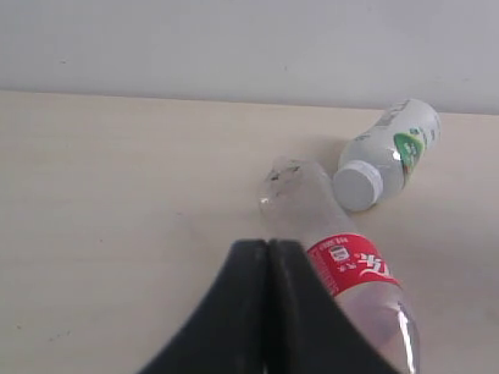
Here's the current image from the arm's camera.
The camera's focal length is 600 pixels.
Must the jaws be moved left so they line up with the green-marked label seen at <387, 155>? No
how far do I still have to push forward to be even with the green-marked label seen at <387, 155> 38.8 centimetres
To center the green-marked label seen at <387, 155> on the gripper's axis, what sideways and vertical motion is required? Right by 10.6 centimetres, then down by 14.1 centimetres
